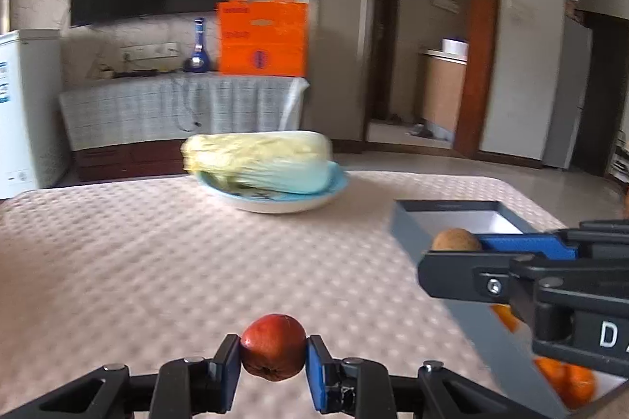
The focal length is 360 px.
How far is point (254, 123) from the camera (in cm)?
170.8
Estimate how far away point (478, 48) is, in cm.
201.5
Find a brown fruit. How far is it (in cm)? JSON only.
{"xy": [273, 352], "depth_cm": 13.6}
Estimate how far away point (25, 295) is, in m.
0.292
